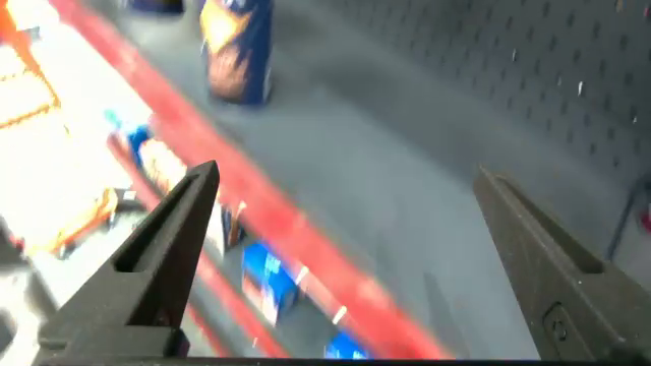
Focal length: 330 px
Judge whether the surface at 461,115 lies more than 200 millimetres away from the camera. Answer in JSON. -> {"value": true}
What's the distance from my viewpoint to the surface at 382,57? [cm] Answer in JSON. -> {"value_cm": 44.4}
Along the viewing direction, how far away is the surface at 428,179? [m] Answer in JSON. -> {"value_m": 0.318}
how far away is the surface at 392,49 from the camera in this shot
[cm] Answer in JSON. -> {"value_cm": 46.1}
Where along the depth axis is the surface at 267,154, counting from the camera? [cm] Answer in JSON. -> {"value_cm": 31.1}
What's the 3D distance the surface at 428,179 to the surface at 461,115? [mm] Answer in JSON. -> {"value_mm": 123}
